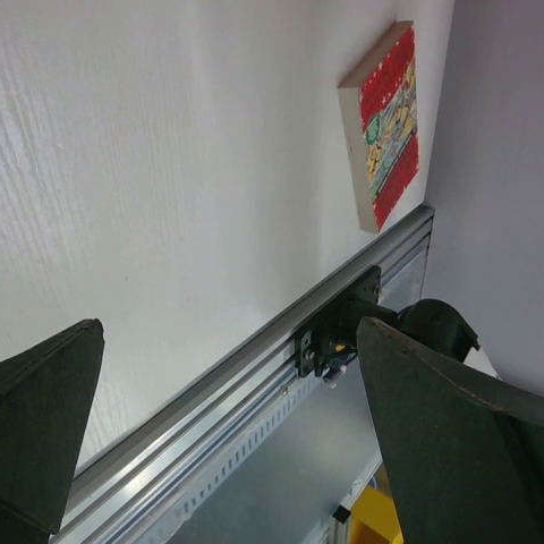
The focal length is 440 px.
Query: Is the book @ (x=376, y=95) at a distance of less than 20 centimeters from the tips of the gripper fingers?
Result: no
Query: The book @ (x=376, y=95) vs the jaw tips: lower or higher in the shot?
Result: higher
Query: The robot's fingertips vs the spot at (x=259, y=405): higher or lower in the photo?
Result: higher
